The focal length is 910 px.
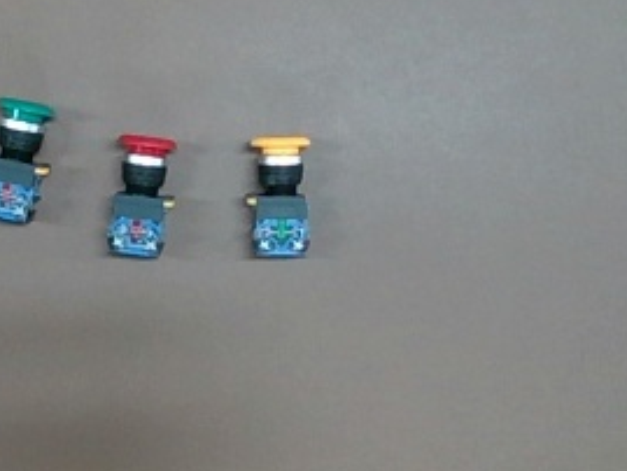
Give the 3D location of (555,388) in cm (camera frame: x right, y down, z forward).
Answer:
(16.3, 10.4, 63.3)

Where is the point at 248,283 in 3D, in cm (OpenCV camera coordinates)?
(-4.5, 3.2, 60.8)

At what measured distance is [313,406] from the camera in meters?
0.618

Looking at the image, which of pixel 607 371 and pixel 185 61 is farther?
pixel 607 371

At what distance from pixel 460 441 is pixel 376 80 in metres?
0.251

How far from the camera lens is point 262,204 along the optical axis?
0.578m

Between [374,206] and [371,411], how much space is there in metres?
0.140

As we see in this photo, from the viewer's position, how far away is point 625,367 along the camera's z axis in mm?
637

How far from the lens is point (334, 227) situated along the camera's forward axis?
61.1 centimetres

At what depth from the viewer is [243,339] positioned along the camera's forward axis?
24.01 inches

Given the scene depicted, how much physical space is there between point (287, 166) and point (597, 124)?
20.9 cm

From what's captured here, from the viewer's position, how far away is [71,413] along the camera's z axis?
0.601 m

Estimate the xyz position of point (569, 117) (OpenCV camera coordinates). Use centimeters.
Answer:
(16.7, -7.7, 62.1)

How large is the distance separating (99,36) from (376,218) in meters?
0.220

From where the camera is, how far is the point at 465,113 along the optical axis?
2.016 feet

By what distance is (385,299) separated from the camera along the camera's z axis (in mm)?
618

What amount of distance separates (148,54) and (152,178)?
3.30 inches

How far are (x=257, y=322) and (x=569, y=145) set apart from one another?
238 mm

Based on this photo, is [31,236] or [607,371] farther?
[607,371]

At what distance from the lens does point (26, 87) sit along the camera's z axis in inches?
22.98
